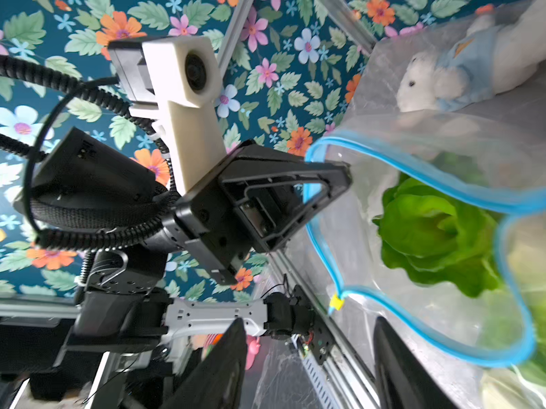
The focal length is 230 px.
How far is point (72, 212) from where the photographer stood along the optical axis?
0.180 meters

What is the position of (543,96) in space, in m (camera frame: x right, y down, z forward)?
(0.412, -0.154, 0.291)

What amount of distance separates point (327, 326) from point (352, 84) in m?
0.712

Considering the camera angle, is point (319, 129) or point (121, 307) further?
point (319, 129)

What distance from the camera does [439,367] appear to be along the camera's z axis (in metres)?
0.333

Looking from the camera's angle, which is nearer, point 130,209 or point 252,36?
point 130,209

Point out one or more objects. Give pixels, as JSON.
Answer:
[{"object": "yellow slider", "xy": [335, 303]}]

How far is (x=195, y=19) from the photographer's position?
1.908ft

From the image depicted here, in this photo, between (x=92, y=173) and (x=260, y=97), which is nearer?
(x=92, y=173)

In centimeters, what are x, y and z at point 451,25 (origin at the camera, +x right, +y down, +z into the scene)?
(41.0, -38.4, 46.5)

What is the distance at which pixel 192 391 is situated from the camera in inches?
2.75

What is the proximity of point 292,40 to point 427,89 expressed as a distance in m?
0.440

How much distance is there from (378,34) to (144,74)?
79.5 cm

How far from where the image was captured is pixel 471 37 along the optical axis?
32.0 centimetres

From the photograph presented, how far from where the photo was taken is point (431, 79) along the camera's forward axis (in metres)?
0.368

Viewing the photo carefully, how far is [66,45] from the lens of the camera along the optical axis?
544 millimetres

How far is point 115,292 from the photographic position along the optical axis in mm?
255

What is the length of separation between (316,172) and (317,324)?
1.777 ft
